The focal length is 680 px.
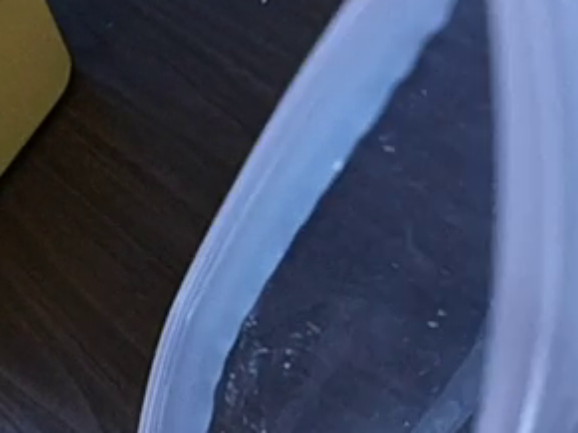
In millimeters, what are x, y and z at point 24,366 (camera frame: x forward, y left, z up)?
(389, 163, -91)

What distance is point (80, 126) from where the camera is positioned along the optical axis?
457mm

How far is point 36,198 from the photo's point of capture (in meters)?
0.438

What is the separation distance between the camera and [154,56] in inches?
18.58

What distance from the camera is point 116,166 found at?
437 mm

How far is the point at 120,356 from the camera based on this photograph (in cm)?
38.0

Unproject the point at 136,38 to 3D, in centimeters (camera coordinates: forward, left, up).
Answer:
(48.3, 11.5, 13.0)

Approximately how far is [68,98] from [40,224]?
0.099 meters

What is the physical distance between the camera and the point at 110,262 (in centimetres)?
40.7

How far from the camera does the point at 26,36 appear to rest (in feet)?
1.296

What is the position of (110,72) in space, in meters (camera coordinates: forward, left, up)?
(0.474, 0.131, 0.102)

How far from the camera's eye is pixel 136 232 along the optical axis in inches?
16.25

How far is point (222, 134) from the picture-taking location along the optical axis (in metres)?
0.432

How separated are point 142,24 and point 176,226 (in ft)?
0.569

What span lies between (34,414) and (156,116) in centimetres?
20.7
